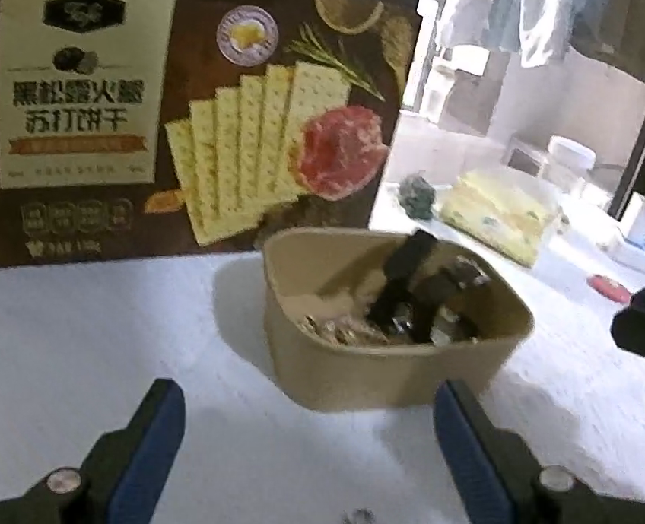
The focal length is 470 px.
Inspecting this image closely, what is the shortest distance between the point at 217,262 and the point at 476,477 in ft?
0.97

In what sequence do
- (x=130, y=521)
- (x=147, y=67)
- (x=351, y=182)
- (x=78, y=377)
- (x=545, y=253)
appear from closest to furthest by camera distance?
(x=130, y=521)
(x=78, y=377)
(x=147, y=67)
(x=351, y=182)
(x=545, y=253)

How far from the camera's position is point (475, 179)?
50.1 centimetres

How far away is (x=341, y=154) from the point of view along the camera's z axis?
363 mm

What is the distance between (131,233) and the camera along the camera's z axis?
1.042 feet

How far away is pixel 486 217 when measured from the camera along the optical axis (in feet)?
1.55

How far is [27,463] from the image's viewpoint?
6.80 inches

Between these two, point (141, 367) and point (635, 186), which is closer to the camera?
point (141, 367)

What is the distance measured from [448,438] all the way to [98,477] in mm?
79

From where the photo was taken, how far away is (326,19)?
0.29 m

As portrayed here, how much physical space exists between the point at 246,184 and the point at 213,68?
0.306 ft

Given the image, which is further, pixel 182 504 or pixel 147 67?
pixel 147 67

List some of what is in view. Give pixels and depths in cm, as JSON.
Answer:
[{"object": "tall cracker box", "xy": [184, 119], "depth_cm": 28.9}, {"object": "tan paper bowl", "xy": [393, 356], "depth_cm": 22.6}]

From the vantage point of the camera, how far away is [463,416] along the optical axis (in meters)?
0.10

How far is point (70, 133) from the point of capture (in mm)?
258

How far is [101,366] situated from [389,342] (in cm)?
17.8

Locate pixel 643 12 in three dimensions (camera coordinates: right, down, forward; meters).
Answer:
(1.069, -0.822, 1.108)

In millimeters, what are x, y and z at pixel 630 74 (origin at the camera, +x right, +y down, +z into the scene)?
(1147, -695, 1359)
